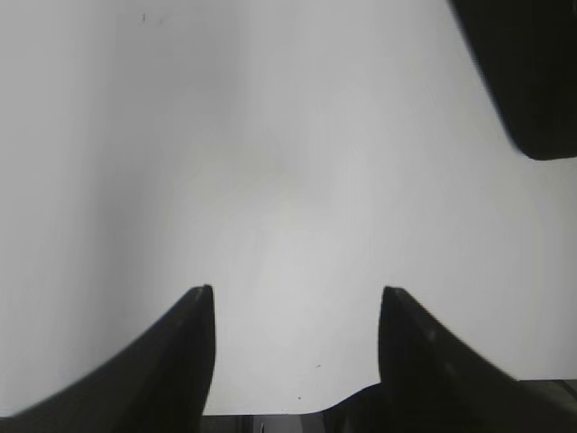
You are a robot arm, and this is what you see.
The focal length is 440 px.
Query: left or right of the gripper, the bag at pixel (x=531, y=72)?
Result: For alignment with the bag at pixel (x=531, y=72), the direction of travel is right.
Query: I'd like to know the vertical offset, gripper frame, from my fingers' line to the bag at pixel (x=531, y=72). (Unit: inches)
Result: According to the wrist camera, the bag at pixel (x=531, y=72) sits relative to the claw's center line at 2.0 inches up.
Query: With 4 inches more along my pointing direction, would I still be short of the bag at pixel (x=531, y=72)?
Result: yes
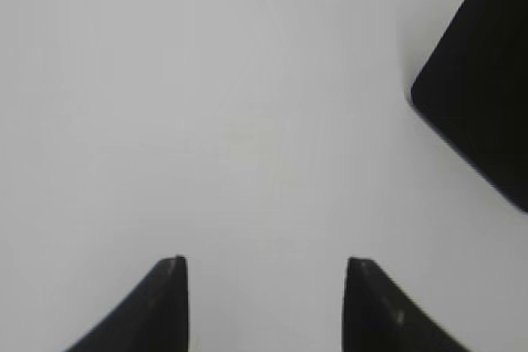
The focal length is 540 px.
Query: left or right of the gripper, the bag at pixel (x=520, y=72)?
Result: For alignment with the bag at pixel (x=520, y=72), the direction of travel is right.
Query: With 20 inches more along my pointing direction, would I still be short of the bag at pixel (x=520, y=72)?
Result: no
